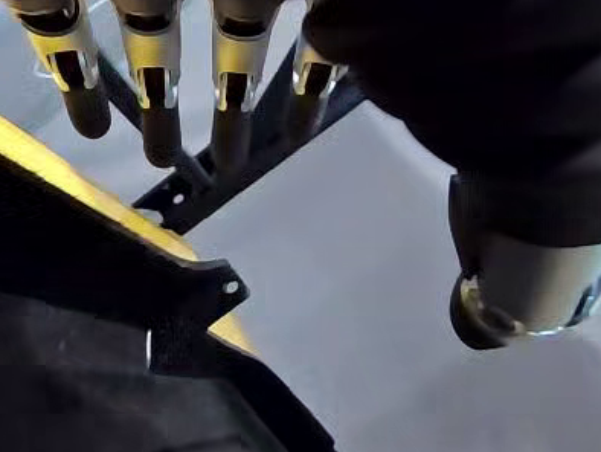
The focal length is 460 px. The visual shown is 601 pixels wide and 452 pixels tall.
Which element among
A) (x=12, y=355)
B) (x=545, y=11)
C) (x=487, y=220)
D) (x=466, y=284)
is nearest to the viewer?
(x=545, y=11)

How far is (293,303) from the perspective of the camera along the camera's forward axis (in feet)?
2.101

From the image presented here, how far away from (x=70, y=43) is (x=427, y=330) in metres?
0.571

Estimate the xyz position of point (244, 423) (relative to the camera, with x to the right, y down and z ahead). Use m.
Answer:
(-0.024, 0.082, 0.194)

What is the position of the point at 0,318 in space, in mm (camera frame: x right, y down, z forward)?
(-73, 23, 107)

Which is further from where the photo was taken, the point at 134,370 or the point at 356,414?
the point at 356,414

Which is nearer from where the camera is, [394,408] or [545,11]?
[545,11]

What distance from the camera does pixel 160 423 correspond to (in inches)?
5.41

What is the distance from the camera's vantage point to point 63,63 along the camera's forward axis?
0.125 m

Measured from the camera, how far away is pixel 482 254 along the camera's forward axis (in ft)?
0.508

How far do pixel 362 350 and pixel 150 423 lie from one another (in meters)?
0.506

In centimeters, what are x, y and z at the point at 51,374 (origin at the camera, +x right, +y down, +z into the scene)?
(-6.2, 3.7, 11.0)

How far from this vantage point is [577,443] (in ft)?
1.838

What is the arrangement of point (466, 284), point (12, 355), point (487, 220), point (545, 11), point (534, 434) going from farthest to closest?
point (534, 434), point (466, 284), point (487, 220), point (12, 355), point (545, 11)

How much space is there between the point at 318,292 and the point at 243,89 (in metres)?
0.504

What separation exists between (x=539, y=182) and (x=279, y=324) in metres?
0.554

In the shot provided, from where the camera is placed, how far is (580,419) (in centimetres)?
56.6

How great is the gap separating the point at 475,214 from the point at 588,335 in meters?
0.550

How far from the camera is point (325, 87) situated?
0.151m

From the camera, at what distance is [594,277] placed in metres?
0.149

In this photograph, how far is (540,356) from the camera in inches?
23.18

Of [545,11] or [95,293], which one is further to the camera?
[95,293]

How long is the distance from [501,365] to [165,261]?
0.526 m
